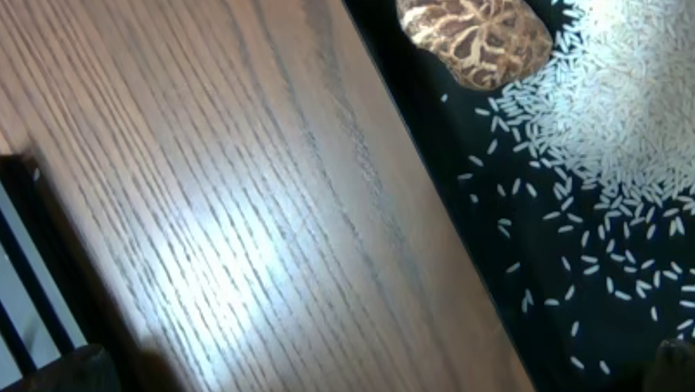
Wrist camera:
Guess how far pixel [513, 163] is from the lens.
23.3 cm.

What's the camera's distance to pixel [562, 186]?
23.1 cm.

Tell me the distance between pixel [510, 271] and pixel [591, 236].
3.7 cm.

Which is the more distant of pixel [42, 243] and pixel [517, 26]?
Pixel [42, 243].

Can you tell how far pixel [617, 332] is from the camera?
23.4 cm.

